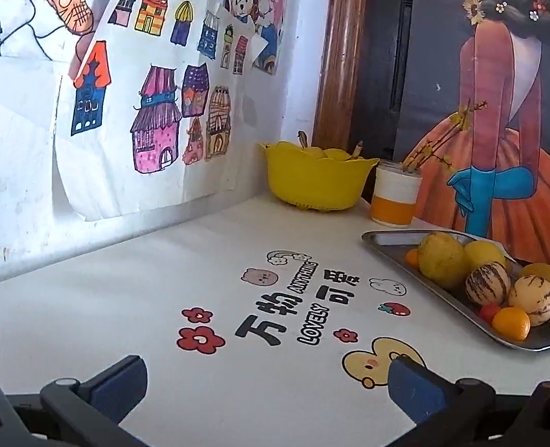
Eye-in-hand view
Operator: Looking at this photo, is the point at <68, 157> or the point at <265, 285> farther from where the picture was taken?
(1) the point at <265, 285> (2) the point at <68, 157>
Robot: 1
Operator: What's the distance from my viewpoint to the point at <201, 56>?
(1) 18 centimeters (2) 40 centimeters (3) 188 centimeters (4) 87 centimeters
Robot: 2
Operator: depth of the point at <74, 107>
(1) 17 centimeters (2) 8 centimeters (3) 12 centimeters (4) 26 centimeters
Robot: 4
